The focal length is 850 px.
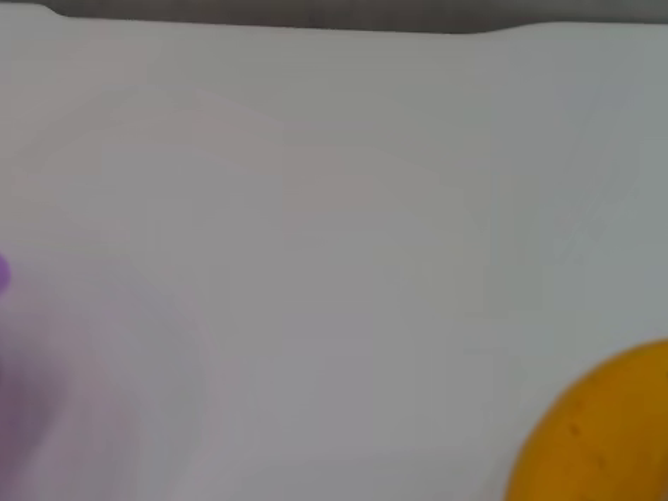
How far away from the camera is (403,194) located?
1.286ft

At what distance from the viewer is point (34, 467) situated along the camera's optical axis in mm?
285

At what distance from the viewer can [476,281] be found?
332 mm

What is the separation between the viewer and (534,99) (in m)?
0.45

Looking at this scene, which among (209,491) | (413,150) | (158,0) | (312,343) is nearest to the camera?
(209,491)

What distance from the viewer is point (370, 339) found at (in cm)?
31.1

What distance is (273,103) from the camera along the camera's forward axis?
0.49 m

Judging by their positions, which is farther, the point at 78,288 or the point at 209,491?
the point at 78,288

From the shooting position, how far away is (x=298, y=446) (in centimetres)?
27.6

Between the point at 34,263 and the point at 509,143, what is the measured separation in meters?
0.23

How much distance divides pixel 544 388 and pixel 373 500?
0.229ft

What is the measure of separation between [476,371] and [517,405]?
2.0 cm

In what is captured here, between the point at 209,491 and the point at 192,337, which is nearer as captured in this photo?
the point at 209,491

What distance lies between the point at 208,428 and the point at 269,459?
0.084 feet

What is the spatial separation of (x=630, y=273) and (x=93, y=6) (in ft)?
1.60

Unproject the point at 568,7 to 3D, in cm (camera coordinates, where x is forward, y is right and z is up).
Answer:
(51.9, 14.4, 14.9)

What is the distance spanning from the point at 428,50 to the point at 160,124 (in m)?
0.17

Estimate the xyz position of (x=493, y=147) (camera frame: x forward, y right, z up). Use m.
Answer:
(0.416, 0.078, 0.051)

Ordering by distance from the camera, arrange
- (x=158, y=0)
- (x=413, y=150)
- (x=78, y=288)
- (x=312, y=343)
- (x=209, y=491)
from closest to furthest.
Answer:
(x=209, y=491) < (x=312, y=343) < (x=78, y=288) < (x=413, y=150) < (x=158, y=0)

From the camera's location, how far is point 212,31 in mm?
595

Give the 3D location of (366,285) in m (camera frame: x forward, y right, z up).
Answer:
(0.339, 0.013, -0.014)

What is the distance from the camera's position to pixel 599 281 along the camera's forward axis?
1.059ft

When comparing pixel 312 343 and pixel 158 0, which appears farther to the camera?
pixel 158 0
